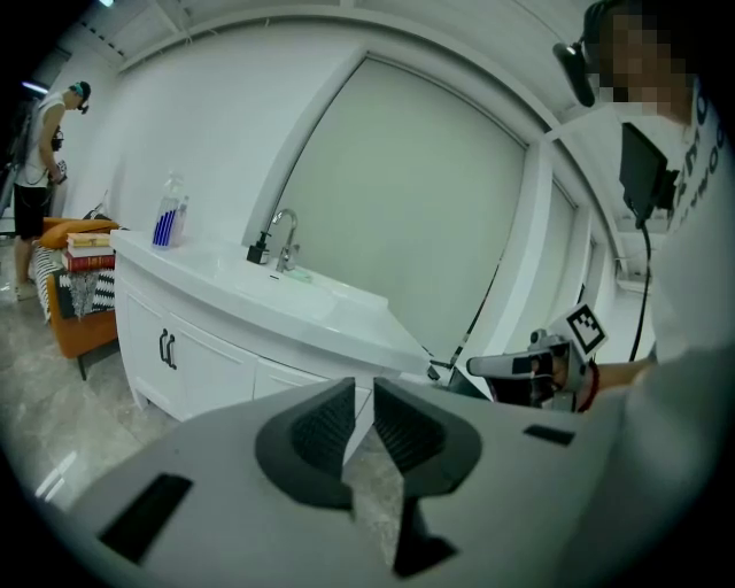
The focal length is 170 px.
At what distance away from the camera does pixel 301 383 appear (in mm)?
377

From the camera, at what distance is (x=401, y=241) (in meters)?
1.001

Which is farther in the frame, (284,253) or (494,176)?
(494,176)

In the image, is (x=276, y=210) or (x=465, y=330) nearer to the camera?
(x=276, y=210)

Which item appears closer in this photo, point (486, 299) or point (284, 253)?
point (284, 253)

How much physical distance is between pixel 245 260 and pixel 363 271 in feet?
2.013

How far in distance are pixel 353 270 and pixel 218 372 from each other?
79.2 centimetres

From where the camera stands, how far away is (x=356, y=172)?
0.880m

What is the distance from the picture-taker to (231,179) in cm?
63.4

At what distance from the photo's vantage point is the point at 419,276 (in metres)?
1.060

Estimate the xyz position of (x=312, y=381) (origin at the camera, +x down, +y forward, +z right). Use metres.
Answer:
(0.212, 0.378, -0.131)

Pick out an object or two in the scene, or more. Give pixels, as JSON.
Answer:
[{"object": "blue soap bottle", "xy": [168, 219]}]

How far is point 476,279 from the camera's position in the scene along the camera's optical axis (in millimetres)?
1126

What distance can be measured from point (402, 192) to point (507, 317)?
1.086 meters

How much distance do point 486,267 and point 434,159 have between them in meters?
0.832

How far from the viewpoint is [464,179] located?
967 millimetres

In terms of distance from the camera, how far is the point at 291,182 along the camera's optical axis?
0.837 m

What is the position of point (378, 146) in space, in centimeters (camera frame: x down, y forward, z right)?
(-88.9, 85.8, 6.5)
